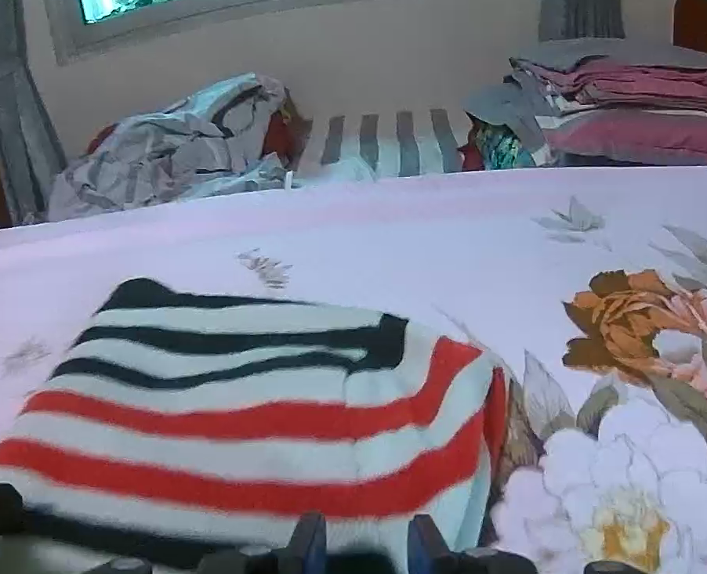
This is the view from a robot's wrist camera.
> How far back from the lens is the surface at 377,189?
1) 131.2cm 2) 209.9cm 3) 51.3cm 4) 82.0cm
3)
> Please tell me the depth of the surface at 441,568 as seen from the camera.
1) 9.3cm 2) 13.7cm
1)
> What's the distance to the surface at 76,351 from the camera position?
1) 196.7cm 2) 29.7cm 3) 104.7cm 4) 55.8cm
2)
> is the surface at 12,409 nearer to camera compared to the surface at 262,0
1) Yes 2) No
1)
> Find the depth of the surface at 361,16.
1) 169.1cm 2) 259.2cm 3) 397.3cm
1)
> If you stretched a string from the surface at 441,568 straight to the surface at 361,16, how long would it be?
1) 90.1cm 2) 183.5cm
2)
